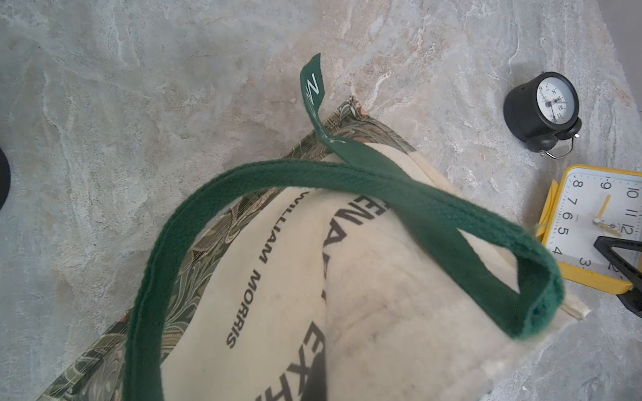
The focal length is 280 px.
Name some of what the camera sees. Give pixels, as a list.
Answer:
- green handle [333, 180]

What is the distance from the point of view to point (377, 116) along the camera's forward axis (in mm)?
377

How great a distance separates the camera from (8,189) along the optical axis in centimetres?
29.8

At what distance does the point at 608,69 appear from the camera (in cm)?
46.9

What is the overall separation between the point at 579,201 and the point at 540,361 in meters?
0.215

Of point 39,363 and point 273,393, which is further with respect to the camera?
point 39,363

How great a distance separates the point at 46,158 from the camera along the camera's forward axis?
12.10 inches

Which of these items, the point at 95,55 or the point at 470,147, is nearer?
the point at 95,55

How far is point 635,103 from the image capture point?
0.472 meters

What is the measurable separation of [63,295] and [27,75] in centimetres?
22.2

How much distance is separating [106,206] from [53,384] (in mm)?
162

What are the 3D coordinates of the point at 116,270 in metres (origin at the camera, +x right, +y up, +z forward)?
(-0.211, -0.068, 0.304)

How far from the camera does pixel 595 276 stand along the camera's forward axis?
34.4 cm

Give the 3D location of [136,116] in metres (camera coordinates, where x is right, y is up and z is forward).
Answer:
(-0.205, 0.088, 0.326)

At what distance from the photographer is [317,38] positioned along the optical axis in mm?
376

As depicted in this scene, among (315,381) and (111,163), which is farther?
(111,163)

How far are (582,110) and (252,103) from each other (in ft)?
1.727

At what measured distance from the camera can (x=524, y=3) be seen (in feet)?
1.479
